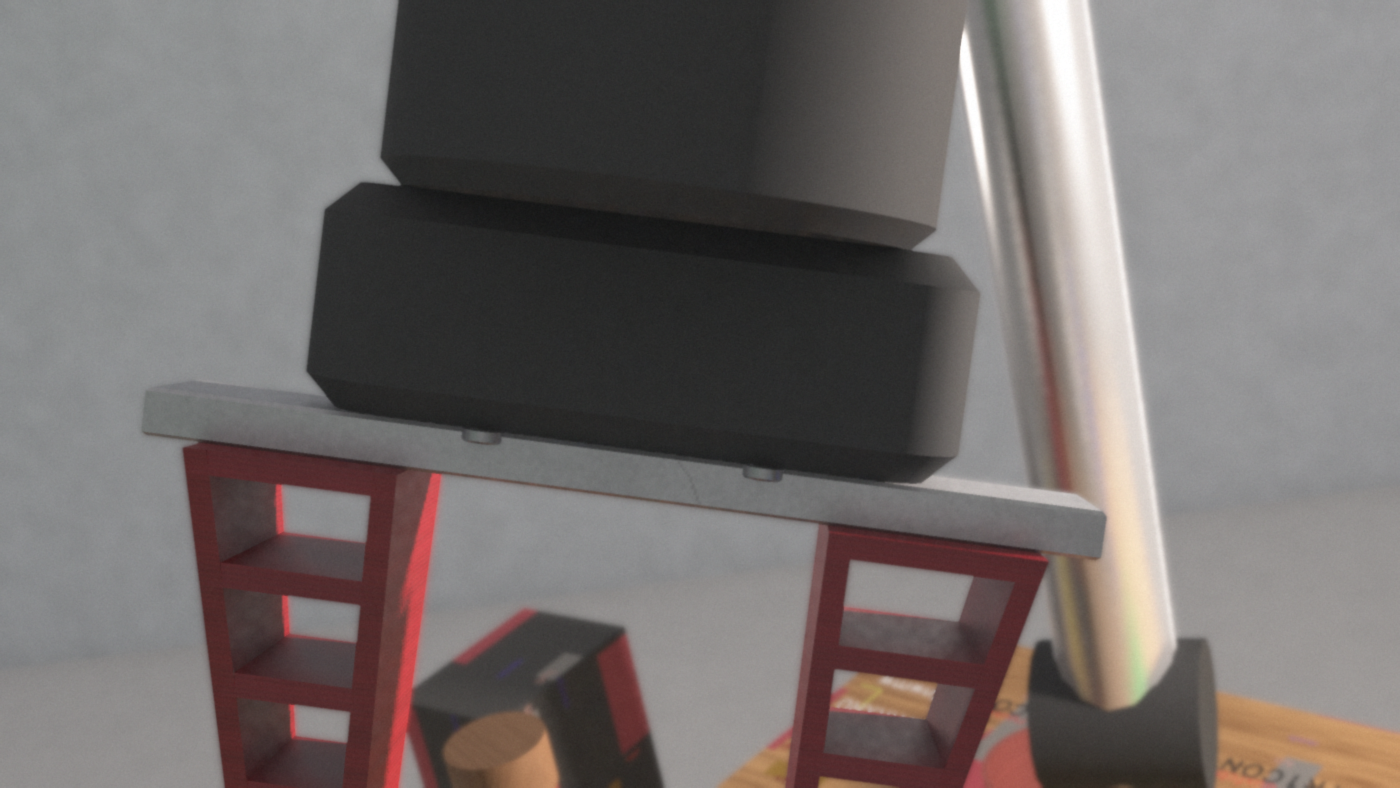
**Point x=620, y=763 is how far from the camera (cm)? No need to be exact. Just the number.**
85

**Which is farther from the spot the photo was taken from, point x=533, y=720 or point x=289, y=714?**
point x=533, y=720

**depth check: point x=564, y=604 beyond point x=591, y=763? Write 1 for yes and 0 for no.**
1

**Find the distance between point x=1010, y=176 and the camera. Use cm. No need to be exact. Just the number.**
58

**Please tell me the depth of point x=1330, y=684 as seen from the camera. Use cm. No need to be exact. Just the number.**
243

